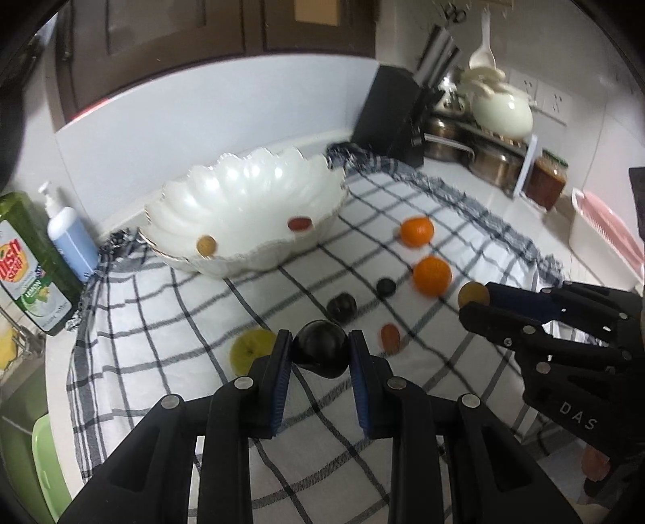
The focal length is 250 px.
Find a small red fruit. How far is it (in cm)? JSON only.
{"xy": [390, 337], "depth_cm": 21.5}
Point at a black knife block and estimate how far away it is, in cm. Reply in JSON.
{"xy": [389, 113], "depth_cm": 40.5}
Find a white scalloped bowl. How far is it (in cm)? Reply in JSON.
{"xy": [242, 202], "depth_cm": 38.1}
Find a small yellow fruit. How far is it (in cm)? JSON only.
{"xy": [206, 245], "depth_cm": 28.4}
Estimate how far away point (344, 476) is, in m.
0.142
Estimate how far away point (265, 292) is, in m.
0.267
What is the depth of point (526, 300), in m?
0.112
